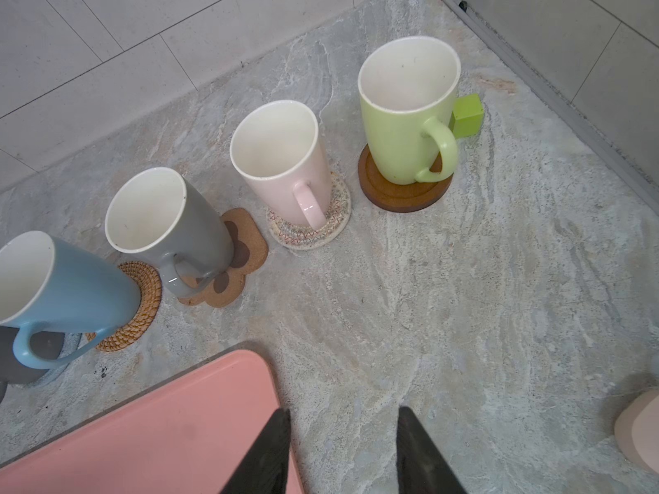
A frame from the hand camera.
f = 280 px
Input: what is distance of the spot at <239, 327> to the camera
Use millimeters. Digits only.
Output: 309
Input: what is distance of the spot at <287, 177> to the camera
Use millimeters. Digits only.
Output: 233
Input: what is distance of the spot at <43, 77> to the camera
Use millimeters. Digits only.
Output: 436
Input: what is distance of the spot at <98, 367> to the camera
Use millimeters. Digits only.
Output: 335
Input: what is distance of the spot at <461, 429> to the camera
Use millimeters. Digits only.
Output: 223
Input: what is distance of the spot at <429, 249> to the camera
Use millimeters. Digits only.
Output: 290
